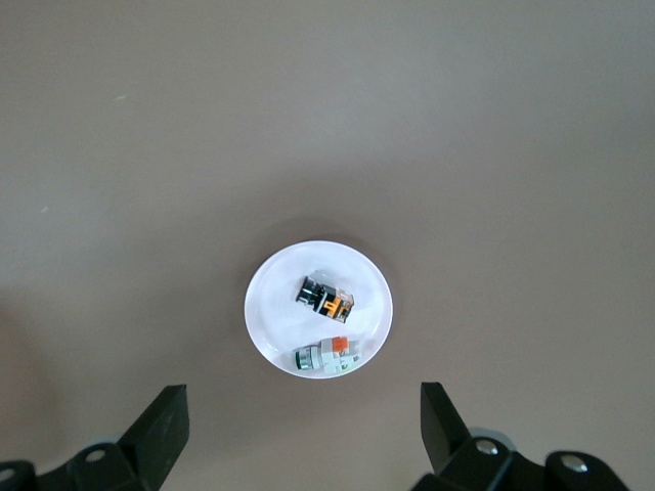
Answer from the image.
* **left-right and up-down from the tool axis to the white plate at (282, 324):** left by 5 cm / down by 8 cm
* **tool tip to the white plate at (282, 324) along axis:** 35 cm
